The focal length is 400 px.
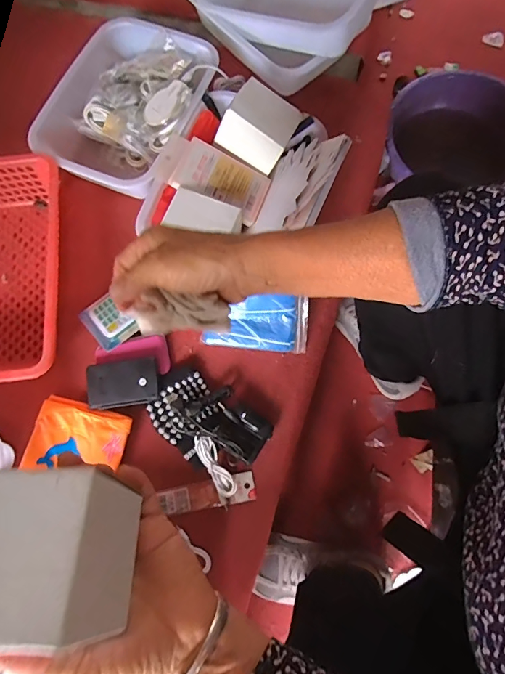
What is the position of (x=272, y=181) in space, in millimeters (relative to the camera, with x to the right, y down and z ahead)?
(30, -235, 609)

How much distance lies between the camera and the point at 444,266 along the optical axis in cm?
28.5

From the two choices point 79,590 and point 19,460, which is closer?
point 79,590

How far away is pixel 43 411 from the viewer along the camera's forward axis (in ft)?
1.809

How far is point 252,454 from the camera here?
52.7 centimetres

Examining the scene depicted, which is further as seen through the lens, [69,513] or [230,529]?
[230,529]

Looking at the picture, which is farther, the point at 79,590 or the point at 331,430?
the point at 331,430

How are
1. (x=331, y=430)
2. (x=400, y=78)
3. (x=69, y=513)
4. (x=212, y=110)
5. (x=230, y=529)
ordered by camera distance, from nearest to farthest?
(x=69, y=513) → (x=230, y=529) → (x=212, y=110) → (x=331, y=430) → (x=400, y=78)

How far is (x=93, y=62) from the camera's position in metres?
0.660

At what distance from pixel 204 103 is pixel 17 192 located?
32.1cm

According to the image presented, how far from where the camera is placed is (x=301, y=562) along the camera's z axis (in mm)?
610

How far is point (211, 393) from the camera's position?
0.559 meters

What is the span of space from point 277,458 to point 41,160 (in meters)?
0.549

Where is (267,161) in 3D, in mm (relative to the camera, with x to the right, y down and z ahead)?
(22, -259, 594)

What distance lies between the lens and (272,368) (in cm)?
57.7

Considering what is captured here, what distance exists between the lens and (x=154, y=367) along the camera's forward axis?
55.9cm

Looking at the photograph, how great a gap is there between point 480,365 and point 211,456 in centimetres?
33.7

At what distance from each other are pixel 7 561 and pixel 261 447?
38.2 cm

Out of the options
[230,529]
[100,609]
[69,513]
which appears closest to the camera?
[69,513]

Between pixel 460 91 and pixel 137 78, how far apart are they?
63.2 centimetres

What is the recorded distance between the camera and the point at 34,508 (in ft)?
0.609

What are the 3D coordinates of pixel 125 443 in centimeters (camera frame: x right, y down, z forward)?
(-16.9, 14.1, 53.4)

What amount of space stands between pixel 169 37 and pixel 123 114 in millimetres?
142
